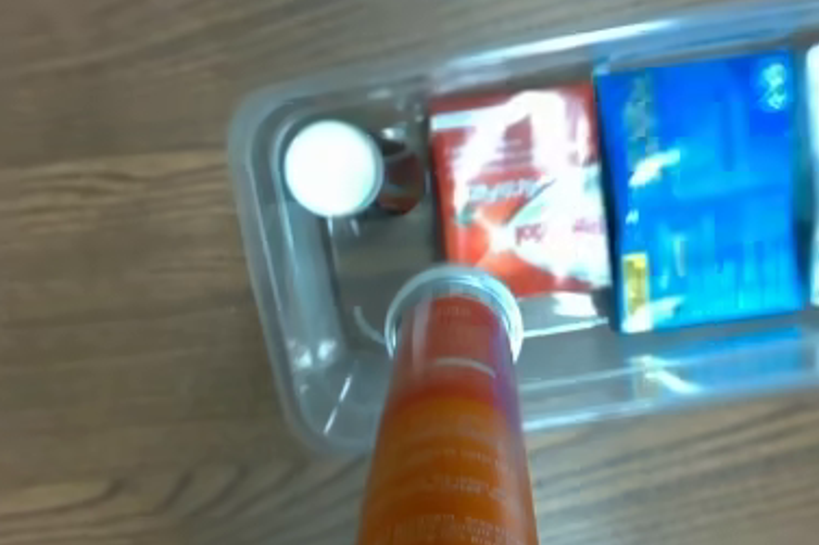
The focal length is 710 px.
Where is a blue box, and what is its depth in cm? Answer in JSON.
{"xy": [700, 161], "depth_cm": 29.9}
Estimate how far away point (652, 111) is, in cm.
29.6
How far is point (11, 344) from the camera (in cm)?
35.4
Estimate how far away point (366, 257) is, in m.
0.34
